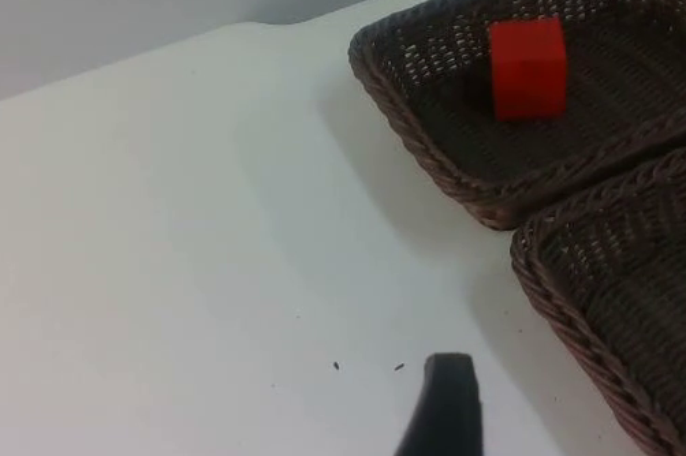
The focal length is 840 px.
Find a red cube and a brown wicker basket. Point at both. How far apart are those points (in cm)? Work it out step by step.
Red cube: at (529, 55), depth ≈ 55.8 cm
Brown wicker basket: at (681, 38), depth ≈ 64.0 cm
Gap across the image ≈ 13.0 cm
Depth gap = 64.0 - 55.8 = 8.2 cm
Total distance = sqrt(gap across the image^2 + depth gap^2) = sqrt(13.0^2 + 8.2^2) = 15.4 cm
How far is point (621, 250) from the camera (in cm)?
50.6
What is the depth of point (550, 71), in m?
0.559
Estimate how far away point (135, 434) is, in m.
0.476
